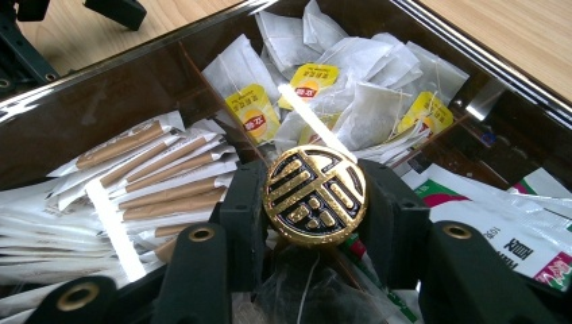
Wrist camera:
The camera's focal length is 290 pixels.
[INFO] farther of point x=545, y=177 and point x=433, y=258: point x=545, y=177
[INFO] depth at point x=31, y=100: 5 inches
[INFO] shallower of point x=420, y=65 and point x=49, y=87: point x=49, y=87
